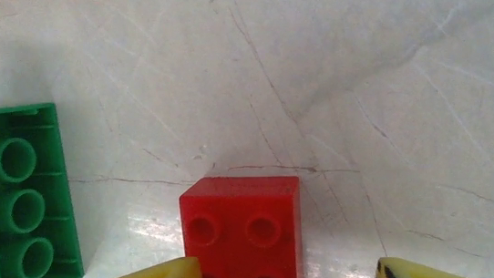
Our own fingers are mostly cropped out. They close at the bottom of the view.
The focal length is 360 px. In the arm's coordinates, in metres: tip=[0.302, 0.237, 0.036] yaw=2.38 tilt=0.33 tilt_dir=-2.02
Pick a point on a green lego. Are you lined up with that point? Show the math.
Green lego: pixel (38, 262)
Where the gripper would land: (290, 269)
Offset right in the picture ≈ -0.081 m
Offset up in the picture ≈ -0.005 m
Picture right, in the arm's axes = (cos(yaw), sin(yaw)) = (cos(2.38), sin(2.38)) = (-0.724, 0.690)
Picture up, in the arm's axes = (-sin(yaw), cos(yaw)) = (-0.690, -0.724)
Move = offset right × picture right + offset up × picture up = -0.081 × (-0.724, 0.690) + (-0.005) × (-0.690, -0.724) = (0.062, -0.052) m
Goal = tip + move = (0.302, 0.237) + (0.062, -0.052) = (0.364, 0.185) m
Distance to move = √(0.062² + (-0.052)²) = 0.081 m
Lined up (within 0.02 m)? 0.081 ≥ 0.02, so no
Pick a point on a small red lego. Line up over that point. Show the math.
Small red lego: pixel (241, 229)
Where the gripper would land: (290, 269)
Offset right in the picture ≈ -0.012 m
Offset up in the picture ≈ 0.012 m
Picture right, in the arm's axes = (cos(yaw), sin(yaw)) = (cos(2.38), sin(2.38)) = (-0.724, 0.690)
Picture up, in the arm's axes = (-sin(yaw), cos(yaw)) = (-0.690, -0.724)
Move = offset right × picture right + offset up × picture up = -0.012 × (-0.724, 0.690) + 0.012 × (-0.690, -0.724) = (0.000, -0.017) m
Goal = tip + move = (0.302, 0.237) + (0.000, -0.017) = (0.302, 0.220) m
Distance to move = √(0.000² + (-0.017)²) = 0.017 m
Lined up before the move (within 0.02 m)? 0.017 < 0.02, so yes
